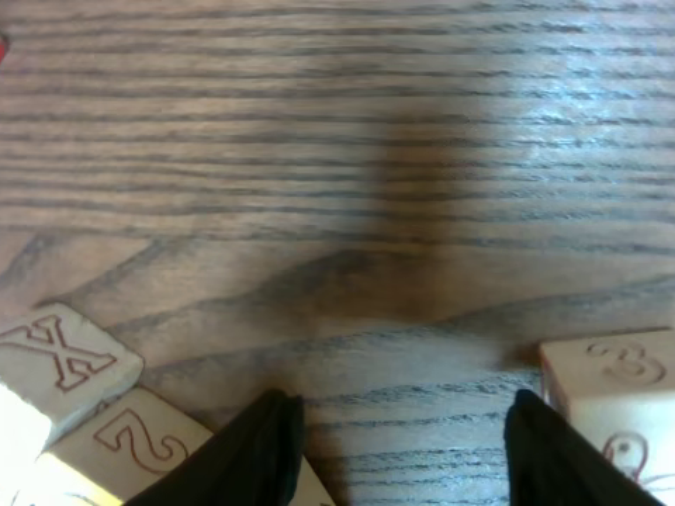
Your fingertips get to the brown drawing at (38, 338) if you move the hand 82 millimetres to the left, 7 millimetres up and 16 millimetres forward.
